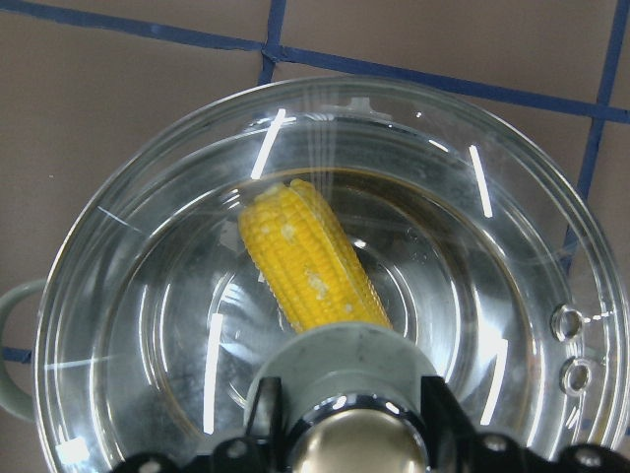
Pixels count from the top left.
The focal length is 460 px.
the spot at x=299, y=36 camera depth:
313 millimetres
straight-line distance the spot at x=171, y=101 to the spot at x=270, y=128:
148 millimetres
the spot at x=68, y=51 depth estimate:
305 millimetres
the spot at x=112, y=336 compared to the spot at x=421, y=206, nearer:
the spot at x=112, y=336
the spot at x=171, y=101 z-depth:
313 millimetres
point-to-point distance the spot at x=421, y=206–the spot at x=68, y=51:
254 millimetres
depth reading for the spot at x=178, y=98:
313 millimetres
